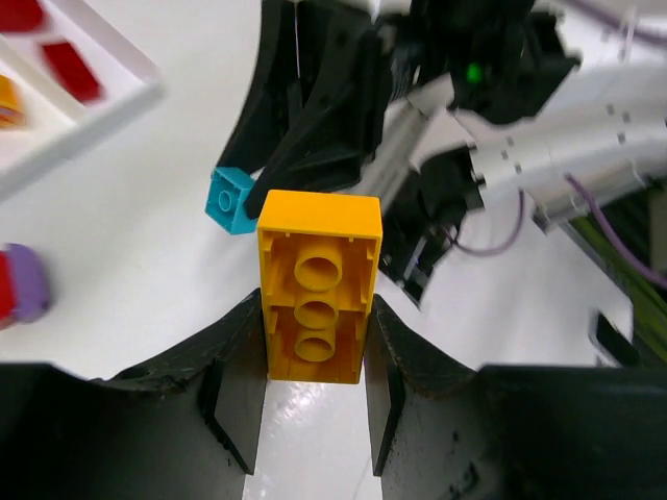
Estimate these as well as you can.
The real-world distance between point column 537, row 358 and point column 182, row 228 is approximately 580 mm.
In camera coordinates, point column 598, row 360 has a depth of 753 mm.
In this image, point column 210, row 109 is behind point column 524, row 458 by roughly 484 mm.
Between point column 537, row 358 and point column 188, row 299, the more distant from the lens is point column 537, row 358.
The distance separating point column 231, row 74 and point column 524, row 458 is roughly 603 mm.
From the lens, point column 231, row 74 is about 552 mm away.
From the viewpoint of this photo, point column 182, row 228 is 442 mm away.
